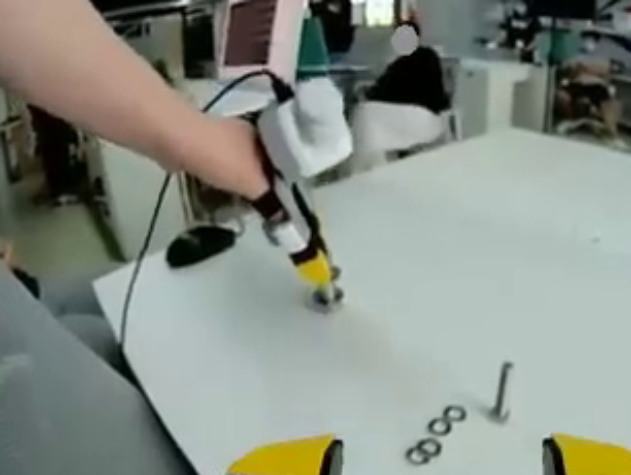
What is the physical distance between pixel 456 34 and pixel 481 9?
529mm

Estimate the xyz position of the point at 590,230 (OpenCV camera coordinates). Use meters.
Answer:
(0.422, -0.014, 0.581)

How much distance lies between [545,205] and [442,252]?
0.260m

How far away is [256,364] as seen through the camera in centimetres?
41.6

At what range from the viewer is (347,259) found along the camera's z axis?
584mm

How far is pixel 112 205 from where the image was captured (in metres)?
1.941

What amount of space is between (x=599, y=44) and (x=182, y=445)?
5.584 m

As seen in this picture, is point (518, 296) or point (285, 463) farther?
point (518, 296)

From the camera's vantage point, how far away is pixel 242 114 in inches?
28.55

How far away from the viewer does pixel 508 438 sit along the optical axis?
0.290 metres

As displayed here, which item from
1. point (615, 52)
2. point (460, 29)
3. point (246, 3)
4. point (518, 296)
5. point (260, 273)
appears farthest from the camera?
point (460, 29)

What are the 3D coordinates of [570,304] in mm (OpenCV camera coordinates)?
(283, 76, 427)

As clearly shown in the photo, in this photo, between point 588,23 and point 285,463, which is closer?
point 285,463

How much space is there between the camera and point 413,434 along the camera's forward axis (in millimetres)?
314

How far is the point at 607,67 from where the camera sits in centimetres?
365.7

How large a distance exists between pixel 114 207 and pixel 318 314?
1.779 m

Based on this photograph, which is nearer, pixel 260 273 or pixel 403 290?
pixel 403 290

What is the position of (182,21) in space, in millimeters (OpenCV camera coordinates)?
(-1873, -2731, 5029)

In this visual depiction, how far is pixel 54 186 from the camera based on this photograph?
377.3 centimetres

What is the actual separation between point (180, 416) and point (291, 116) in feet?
0.906

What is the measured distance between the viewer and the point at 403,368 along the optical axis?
384 mm

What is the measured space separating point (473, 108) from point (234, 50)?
292.4cm

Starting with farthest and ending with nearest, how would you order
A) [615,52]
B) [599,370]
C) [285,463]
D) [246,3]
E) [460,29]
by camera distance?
[460,29] > [615,52] > [246,3] > [599,370] > [285,463]
